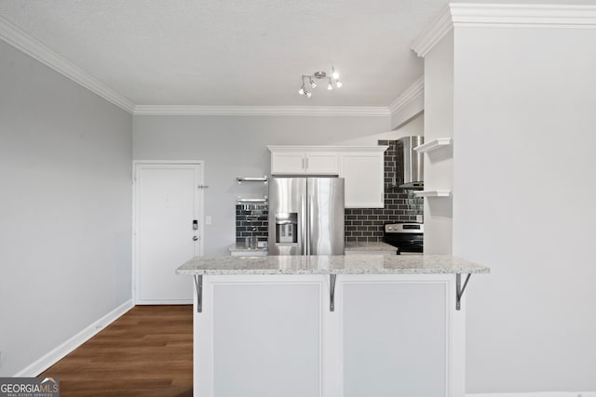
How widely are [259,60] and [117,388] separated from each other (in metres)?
2.91

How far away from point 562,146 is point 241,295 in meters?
2.29

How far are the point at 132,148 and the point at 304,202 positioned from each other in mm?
2523

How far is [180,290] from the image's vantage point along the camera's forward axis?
14.9ft

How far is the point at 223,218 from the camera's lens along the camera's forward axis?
452 cm

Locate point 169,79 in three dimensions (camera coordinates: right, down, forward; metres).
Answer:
(-1.34, -1.24, 3.46)

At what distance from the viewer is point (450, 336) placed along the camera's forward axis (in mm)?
1979

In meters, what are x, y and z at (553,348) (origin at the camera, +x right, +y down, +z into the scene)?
(1.69, 0.99, 2.20)

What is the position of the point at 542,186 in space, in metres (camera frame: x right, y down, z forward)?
(1.62, -0.08, 2.20)

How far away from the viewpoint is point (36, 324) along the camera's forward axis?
8.82 feet

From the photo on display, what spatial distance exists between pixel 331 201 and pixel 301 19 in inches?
79.8

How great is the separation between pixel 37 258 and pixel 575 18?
4.32 m

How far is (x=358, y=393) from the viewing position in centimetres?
195

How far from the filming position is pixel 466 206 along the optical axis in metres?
2.18

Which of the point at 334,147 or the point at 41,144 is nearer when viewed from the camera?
the point at 41,144

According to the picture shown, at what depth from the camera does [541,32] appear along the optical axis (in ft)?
7.28

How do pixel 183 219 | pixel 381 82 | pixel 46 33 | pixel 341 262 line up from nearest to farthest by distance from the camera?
pixel 341 262
pixel 46 33
pixel 381 82
pixel 183 219

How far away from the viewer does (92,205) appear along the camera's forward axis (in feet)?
11.5

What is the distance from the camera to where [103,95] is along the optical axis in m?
3.70

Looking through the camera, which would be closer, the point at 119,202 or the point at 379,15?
the point at 379,15

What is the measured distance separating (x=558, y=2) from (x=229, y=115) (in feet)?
11.6

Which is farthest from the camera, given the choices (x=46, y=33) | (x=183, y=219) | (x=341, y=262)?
(x=183, y=219)
